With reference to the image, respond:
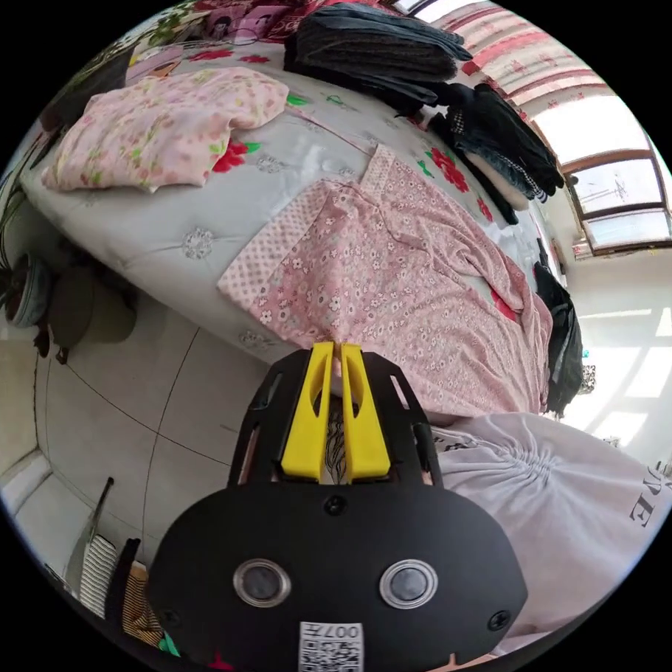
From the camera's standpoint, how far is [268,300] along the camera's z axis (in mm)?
221

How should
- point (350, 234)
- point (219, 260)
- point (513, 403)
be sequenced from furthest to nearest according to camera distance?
1. point (513, 403)
2. point (350, 234)
3. point (219, 260)

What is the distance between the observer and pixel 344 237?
0.786 feet

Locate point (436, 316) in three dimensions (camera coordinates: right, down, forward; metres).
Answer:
(0.170, -0.035, 0.328)

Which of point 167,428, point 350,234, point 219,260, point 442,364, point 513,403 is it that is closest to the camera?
point 219,260

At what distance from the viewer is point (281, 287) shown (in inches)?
8.95

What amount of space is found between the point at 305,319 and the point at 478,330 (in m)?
0.377

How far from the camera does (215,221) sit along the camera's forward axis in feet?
0.656

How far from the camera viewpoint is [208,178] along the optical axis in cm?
19.5

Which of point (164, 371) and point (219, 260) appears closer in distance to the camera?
point (219, 260)

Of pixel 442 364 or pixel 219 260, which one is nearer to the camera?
pixel 219 260

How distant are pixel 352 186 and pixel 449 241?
0.238 m

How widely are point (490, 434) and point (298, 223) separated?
1.370 feet

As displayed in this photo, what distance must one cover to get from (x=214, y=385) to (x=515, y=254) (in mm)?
1541

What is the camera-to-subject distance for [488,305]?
1.327 ft

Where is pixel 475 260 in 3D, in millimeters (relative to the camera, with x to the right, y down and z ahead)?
(331, -186, 411)

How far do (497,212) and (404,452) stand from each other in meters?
0.934

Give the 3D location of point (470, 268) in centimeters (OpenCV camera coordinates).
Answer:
(30.4, -15.6, 40.0)

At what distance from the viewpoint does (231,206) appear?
0.209 metres

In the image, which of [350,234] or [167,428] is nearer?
[350,234]

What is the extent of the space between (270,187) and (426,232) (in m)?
0.282

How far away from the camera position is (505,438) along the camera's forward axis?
0.224 meters

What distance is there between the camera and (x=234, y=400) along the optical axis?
1.039m
